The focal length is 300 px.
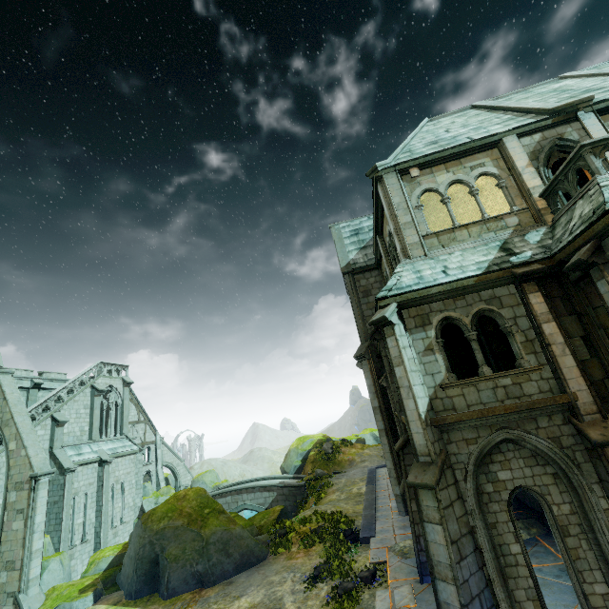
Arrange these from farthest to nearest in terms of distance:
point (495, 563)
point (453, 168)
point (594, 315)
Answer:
point (453, 168) → point (594, 315) → point (495, 563)

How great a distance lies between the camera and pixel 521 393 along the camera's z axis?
26.0 feet

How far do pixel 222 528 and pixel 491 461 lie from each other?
42.8 ft

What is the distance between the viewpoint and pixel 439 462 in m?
7.47

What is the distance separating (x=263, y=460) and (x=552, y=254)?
79225 millimetres

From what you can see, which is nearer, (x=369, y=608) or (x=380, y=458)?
(x=369, y=608)

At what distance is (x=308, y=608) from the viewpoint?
10.1 metres

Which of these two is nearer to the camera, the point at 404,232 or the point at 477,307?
the point at 477,307

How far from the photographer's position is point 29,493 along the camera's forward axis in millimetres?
15125

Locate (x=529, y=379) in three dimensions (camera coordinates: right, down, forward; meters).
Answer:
(5.89, 1.95, 7.97)

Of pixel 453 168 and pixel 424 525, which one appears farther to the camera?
pixel 453 168

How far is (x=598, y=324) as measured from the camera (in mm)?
7770

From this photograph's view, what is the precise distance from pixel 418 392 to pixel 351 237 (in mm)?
16223

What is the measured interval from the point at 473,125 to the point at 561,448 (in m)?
13.4

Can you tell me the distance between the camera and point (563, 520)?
723cm

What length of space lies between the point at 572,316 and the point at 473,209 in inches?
742

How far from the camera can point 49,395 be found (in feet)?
72.6

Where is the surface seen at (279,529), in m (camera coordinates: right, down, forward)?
(-1.35, 12.04, 16.30)

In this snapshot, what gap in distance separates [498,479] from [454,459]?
117cm

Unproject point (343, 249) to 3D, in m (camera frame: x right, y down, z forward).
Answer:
(2.79, -3.97, 22.08)

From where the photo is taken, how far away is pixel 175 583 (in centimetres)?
1297

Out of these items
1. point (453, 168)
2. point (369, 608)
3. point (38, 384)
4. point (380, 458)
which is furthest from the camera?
point (380, 458)

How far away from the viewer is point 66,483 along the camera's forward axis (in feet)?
67.1
